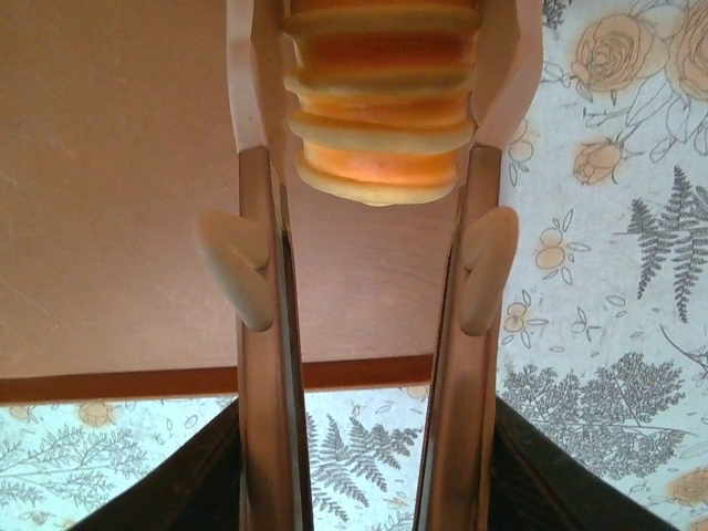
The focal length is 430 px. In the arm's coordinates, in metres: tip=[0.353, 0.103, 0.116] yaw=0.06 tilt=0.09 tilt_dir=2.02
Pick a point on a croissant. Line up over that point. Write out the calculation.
Croissant: pixel (383, 123)
Spot straight below the gripper: (369, 255)
Error right in the image ≈ 0.005 m
Error up in the image ≈ 0.058 m
Image right, in the arm's axes = (cos(yaw), sin(yaw)) = (cos(0.06), sin(0.06)) = (0.998, 0.060)
Image up, in the arm's axes = (-sin(yaw), cos(yaw)) = (-0.060, 0.998)
Move = error right × image right + error up × image up = 0.005 × (0.998, 0.060) + 0.058 × (-0.060, 0.998) = (0.002, 0.058) m
Target = tip + move = (0.353, 0.103) + (0.002, 0.058) = (0.355, 0.161) m
Distance to move = √(0.002² + 0.058²) = 0.058 m
Lined up before moving (within 0.02 m)? 0.058 ≥ 0.02, so no
